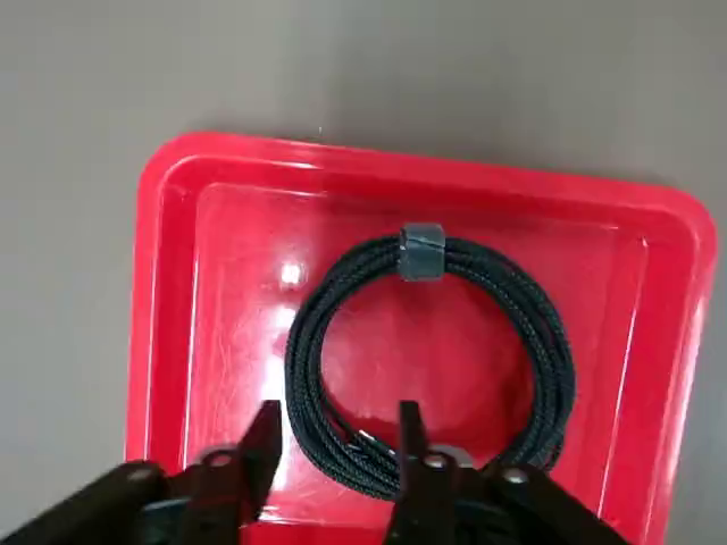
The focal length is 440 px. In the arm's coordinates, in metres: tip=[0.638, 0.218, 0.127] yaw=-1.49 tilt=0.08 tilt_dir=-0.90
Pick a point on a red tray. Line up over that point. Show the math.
Red tray: pixel (245, 218)
Spot straight below the gripper: (342, 342)
Error right in the image ≈ -0.059 m
Error up in the image ≈ 0.078 m
Image right, in the arm's axes = (cos(yaw), sin(yaw)) = (cos(-1.49), sin(-1.49)) = (0.081, -0.997)
Image up, in the arm's axes = (-sin(yaw), cos(yaw)) = (0.997, 0.081)
Move = error right × image right + error up × image up = -0.059 × (0.081, -0.997) + 0.078 × (0.997, 0.081) = (0.073, 0.065) m
Target = tip + move = (0.638, 0.218) + (0.073, 0.065) = (0.711, 0.283) m
Distance to move = √(0.073² + 0.065²) = 0.098 m
Lined up before moving (within 0.02 m)? 0.098 ≥ 0.02, so no
